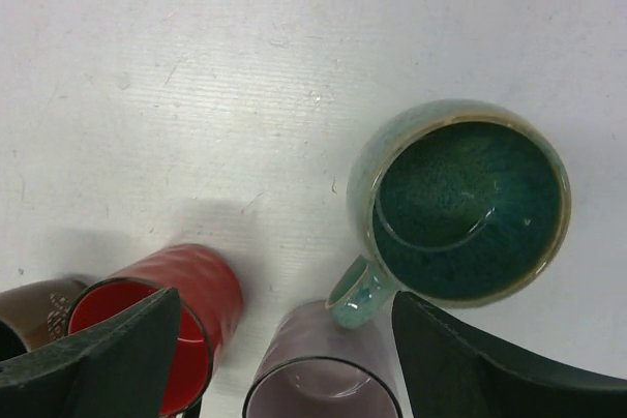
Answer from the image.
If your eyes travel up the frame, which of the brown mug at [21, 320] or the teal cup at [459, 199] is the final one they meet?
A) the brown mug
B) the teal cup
B
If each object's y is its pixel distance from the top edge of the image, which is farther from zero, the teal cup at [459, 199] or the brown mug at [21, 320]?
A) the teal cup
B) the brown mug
B
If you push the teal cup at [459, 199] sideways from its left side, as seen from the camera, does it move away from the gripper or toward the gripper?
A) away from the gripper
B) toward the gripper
A
